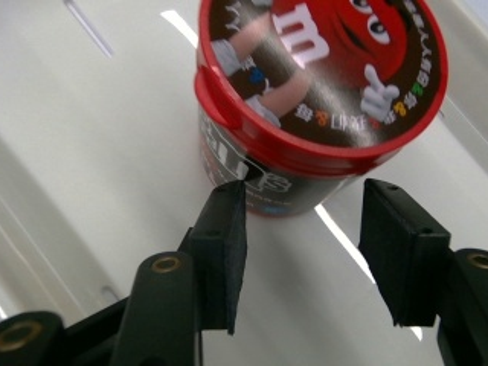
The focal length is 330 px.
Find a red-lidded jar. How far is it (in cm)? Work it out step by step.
Pixel: (321, 80)
Edges: (202, 108), (438, 108)
Span in pixels = 438 - 202 = 236 px
Real span ≈ 6.2 cm
Distance = focal length · real span / span in pixels = 330 · 6.2 / 236 = 8.7 cm
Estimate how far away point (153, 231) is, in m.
0.135
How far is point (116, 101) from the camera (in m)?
0.144
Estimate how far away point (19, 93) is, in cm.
13.6
